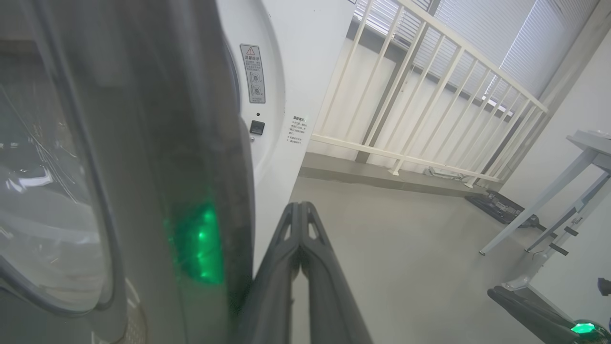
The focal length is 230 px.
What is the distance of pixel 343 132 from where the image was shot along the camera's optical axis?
4.680ft

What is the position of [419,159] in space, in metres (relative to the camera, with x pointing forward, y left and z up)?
(1.543, -0.757, 0.043)

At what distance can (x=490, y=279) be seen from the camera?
941mm

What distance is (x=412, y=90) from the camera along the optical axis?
131.9cm

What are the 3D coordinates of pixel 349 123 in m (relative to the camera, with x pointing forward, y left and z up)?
(1.405, -0.265, 0.256)

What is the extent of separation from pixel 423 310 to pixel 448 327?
0.261 feet

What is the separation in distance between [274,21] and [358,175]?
3.818 ft

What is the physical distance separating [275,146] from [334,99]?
3.261ft

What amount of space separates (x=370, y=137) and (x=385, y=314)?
0.99 metres

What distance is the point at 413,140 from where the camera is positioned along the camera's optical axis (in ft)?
4.75

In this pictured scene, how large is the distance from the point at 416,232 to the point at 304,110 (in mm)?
972

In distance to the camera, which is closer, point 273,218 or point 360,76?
point 273,218

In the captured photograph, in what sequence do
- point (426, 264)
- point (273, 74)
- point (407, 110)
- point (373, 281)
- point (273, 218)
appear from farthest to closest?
1. point (407, 110)
2. point (426, 264)
3. point (373, 281)
4. point (273, 218)
5. point (273, 74)

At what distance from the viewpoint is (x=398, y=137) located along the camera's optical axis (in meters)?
1.46

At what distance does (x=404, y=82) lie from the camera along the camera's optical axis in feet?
4.20

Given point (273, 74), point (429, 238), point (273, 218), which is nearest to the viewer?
point (273, 74)

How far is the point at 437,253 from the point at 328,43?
101.8 cm

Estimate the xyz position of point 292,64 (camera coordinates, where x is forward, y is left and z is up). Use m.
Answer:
(0.332, 0.018, 0.144)

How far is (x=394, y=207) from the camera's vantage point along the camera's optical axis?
1.24 meters

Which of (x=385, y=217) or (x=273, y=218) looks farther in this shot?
(x=385, y=217)

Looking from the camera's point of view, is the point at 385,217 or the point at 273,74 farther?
the point at 385,217

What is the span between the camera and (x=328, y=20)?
0.30 meters

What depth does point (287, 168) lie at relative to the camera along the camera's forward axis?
1.348 feet
